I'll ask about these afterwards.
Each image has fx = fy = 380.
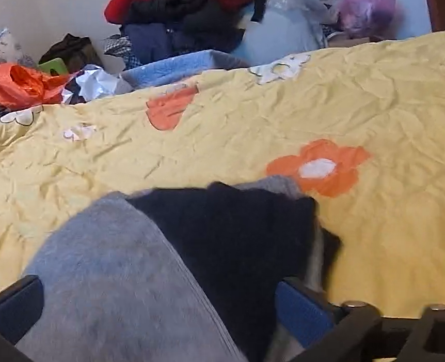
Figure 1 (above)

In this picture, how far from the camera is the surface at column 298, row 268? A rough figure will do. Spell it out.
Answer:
Twenty-one centimetres.
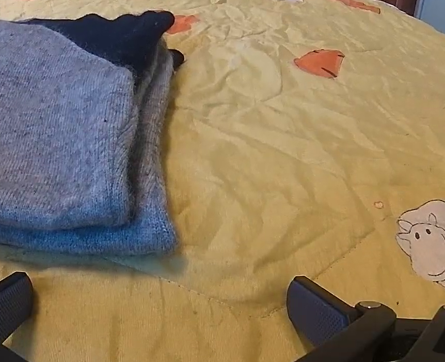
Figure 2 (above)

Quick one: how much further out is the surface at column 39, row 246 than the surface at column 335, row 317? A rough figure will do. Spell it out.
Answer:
Four centimetres.
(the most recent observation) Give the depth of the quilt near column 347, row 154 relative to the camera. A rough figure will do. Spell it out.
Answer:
Twenty-three centimetres.
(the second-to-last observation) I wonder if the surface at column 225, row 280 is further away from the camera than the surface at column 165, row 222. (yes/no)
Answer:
No.
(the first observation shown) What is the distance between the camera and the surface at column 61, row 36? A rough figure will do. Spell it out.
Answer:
Two hundred seventy centimetres.
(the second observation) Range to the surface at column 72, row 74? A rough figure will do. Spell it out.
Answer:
Twenty-one centimetres.
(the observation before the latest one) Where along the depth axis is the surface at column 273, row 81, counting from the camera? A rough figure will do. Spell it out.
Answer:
Fifty-seven centimetres.
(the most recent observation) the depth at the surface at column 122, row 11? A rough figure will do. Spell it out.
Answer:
Forty-five centimetres.
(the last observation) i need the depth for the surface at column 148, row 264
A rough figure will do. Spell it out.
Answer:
Fifteen centimetres.
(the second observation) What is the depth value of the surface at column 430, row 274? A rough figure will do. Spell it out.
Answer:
Sixteen centimetres.
